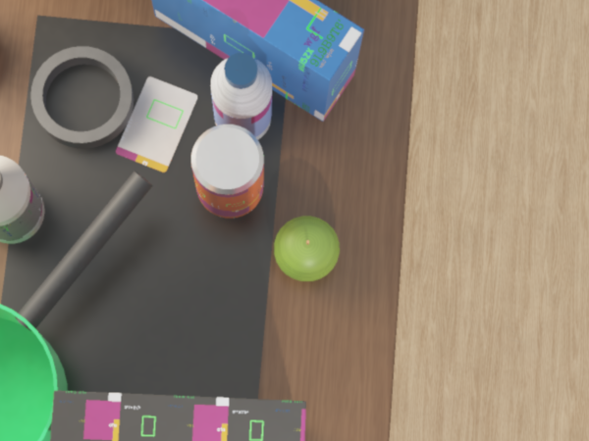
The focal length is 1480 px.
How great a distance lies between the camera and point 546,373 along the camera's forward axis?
2299mm

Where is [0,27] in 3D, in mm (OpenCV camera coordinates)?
(-296, -194, 1501)

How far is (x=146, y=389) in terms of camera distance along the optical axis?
1.43 meters

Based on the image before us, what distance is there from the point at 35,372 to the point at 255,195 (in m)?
0.27

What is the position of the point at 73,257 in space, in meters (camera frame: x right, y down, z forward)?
(-0.200, 0.033, 1.348)

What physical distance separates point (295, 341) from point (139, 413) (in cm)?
32.3

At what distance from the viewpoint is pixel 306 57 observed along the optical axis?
1349 millimetres

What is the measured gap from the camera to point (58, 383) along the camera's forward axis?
4.435 ft

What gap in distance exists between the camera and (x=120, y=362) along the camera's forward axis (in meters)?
1.44

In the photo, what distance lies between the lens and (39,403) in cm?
142.6

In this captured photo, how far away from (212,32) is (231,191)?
0.18 meters

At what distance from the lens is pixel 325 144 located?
58.51 inches

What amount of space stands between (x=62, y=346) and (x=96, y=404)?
0.30m

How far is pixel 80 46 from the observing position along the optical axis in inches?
57.99
